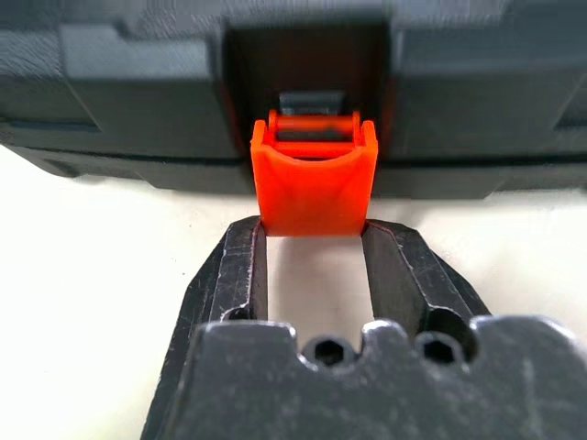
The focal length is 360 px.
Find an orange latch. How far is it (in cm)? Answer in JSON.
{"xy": [313, 185], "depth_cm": 8.1}
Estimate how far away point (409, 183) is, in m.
0.096
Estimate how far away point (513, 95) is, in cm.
6.7
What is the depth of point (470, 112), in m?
0.071
